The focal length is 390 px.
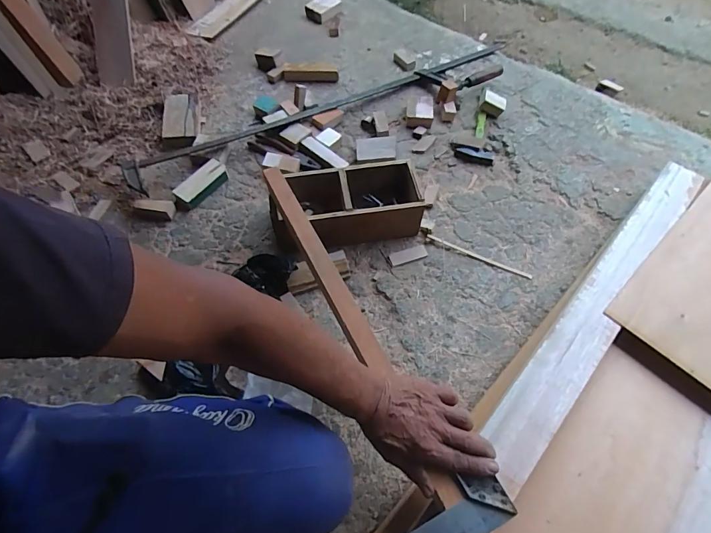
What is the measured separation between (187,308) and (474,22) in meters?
1.572

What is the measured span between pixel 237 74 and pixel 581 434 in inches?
45.50

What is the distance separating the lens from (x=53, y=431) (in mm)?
346

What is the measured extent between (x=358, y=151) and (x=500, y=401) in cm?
63.3

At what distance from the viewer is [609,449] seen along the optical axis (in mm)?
542

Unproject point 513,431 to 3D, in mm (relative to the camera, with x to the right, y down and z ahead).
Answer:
(213, 224, 523)

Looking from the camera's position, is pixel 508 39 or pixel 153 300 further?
pixel 508 39

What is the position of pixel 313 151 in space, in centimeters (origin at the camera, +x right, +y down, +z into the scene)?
(-10.0, -27.4, 91.9)

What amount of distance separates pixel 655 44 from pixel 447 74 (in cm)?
79.1

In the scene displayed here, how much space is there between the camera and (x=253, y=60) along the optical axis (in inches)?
42.79

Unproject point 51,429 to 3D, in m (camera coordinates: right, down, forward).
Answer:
(-0.280, 0.150, 0.348)

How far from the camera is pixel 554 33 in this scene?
1.377 metres

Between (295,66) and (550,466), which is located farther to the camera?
(295,66)

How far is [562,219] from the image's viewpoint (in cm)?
83.6

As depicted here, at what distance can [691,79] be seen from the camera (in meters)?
1.207

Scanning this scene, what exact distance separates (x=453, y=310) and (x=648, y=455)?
1.130ft

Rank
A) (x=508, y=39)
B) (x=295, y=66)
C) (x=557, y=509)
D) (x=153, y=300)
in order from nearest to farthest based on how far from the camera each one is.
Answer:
(x=153, y=300) < (x=557, y=509) < (x=295, y=66) < (x=508, y=39)

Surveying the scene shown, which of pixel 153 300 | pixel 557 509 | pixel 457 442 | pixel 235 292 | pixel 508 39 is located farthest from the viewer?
pixel 508 39

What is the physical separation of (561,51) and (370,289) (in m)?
1.169

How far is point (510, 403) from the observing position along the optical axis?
548mm

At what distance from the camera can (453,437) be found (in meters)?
0.445

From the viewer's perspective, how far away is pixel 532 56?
4.389 feet
